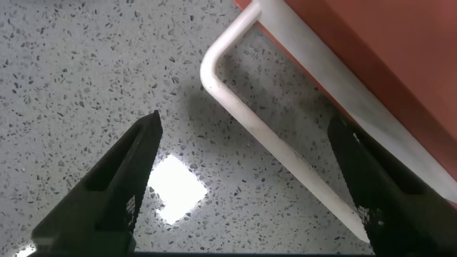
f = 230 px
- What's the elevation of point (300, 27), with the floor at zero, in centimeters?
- 5.3 cm
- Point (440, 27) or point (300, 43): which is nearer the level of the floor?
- Point (300, 43)
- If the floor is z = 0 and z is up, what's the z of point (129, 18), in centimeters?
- 0.0 cm
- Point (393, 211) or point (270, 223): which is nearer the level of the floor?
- Point (270, 223)
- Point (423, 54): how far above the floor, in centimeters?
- 7.8 cm
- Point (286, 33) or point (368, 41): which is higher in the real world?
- Point (368, 41)
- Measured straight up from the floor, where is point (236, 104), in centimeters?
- 4.3 cm
